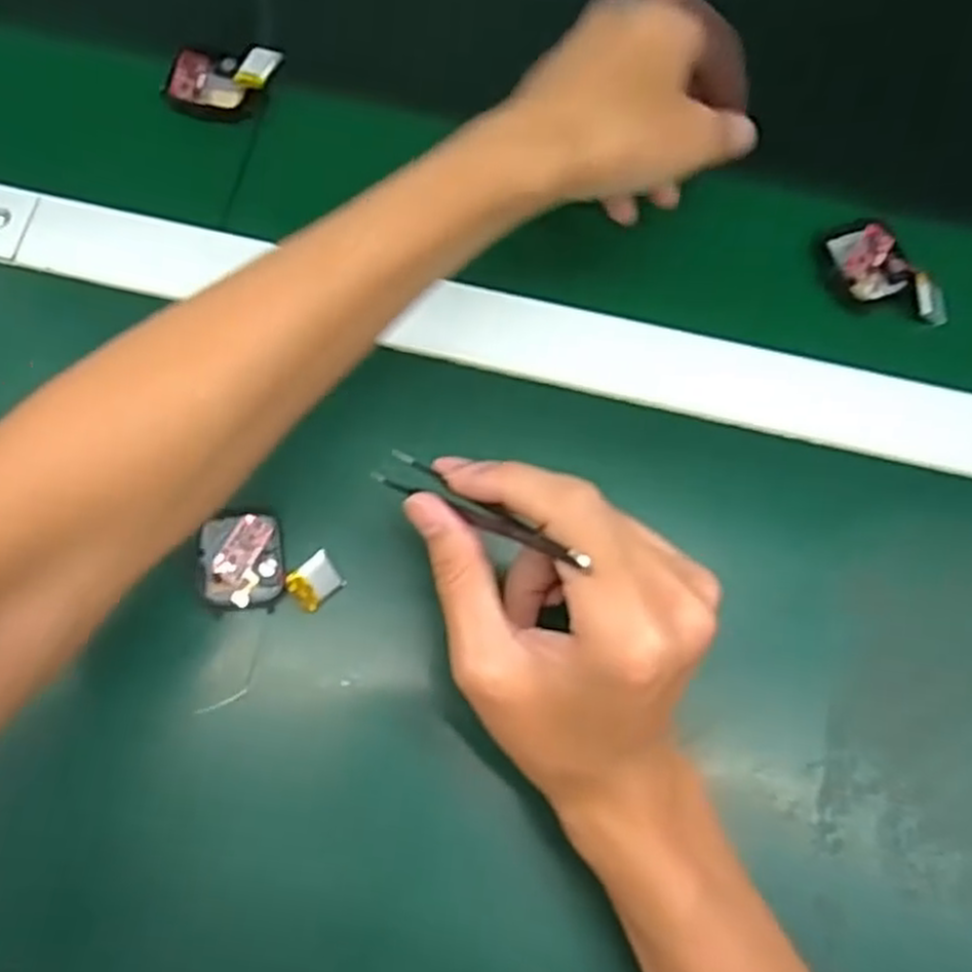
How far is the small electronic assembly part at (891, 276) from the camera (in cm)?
39.4
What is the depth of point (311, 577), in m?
0.343
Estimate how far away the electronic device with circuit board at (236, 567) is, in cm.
34.4
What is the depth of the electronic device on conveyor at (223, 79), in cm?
42.2
